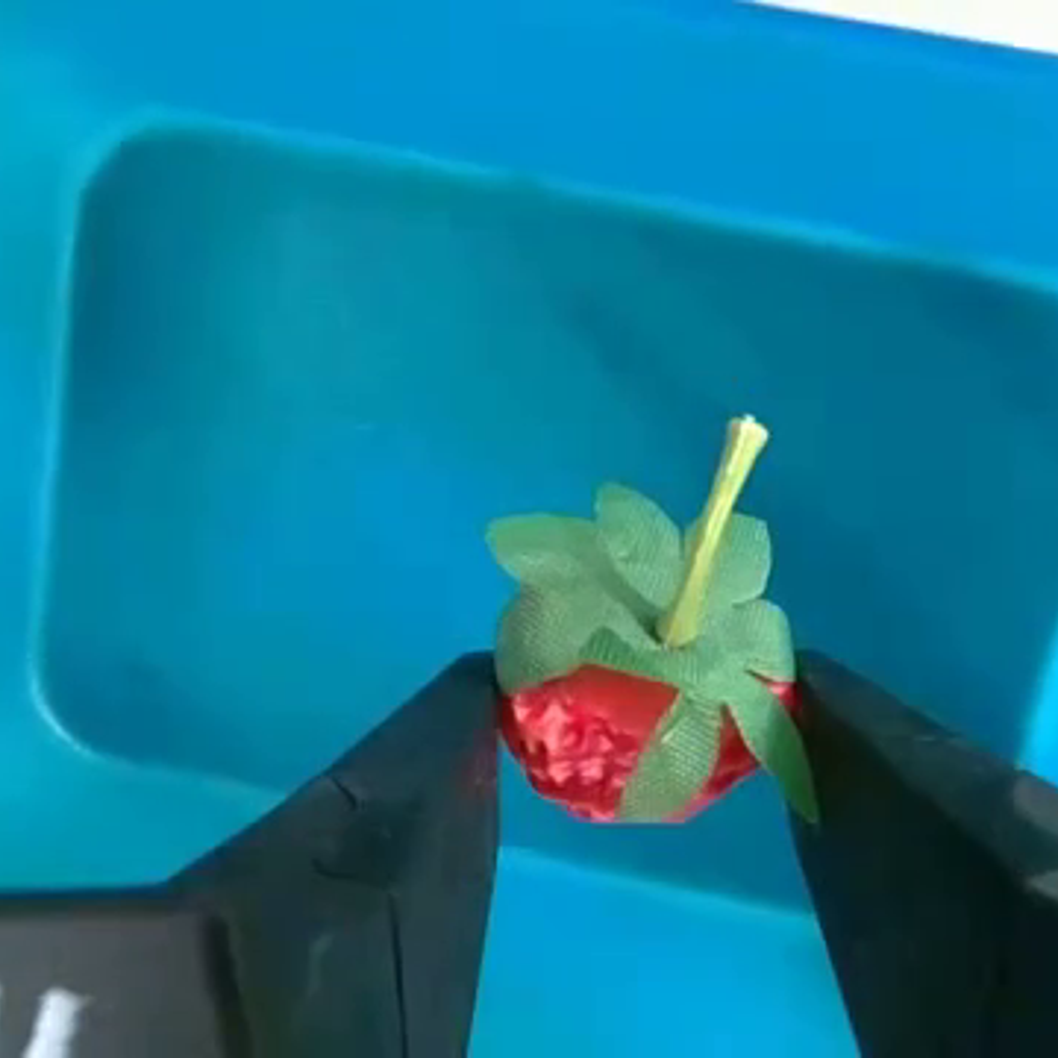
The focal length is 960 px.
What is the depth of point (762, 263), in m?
0.14
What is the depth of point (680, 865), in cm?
16.4
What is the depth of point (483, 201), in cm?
14.5
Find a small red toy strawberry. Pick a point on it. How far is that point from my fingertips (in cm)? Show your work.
Where the fingertips would meet: pixel (654, 693), depth ~ 10.9 cm
Small red toy strawberry: pixel (645, 642), depth ~ 9.6 cm
Ahead = object depth - fingertip depth = 9.6 - 10.9 = -1.3 cm
Right of the fingertips ~ -0.2 cm
Down from the fingertips ~ -0.7 cm
Distance = sqrt(ahead**2 + right**2 + down**2) = sqrt((-1.3)**2 + (-0.2)**2 + (-0.7)**2) = 1.5 cm
